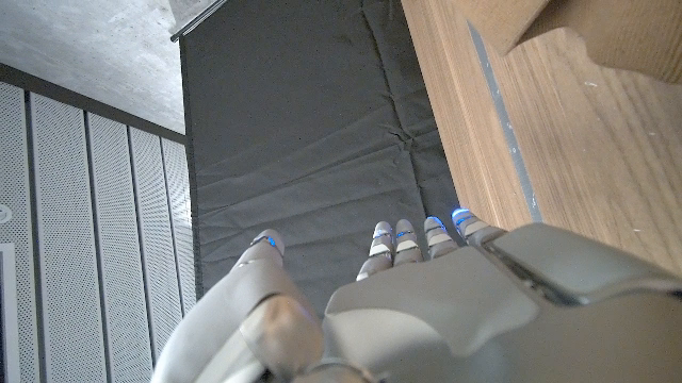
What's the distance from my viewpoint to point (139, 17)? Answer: Close to 95.4 cm.
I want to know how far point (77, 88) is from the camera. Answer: Somewhere near 119.6 cm.
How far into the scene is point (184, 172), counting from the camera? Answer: It's about 172.9 cm away.
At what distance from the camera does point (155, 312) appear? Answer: Close to 131.0 cm.
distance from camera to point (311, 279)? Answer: Its depth is about 70.1 cm.
